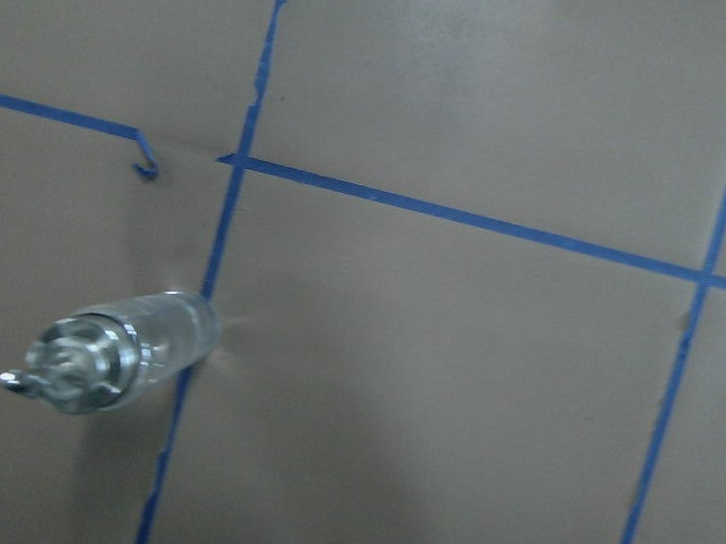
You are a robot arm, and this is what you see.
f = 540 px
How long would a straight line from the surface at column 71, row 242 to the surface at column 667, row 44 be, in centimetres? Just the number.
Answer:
51.6
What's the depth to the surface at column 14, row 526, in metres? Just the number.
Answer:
0.451
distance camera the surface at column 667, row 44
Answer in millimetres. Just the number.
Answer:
436
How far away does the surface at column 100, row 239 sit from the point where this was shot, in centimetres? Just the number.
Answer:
44.1
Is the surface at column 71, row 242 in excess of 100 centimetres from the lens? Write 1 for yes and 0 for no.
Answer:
0
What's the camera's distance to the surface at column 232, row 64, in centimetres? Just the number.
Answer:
43.4
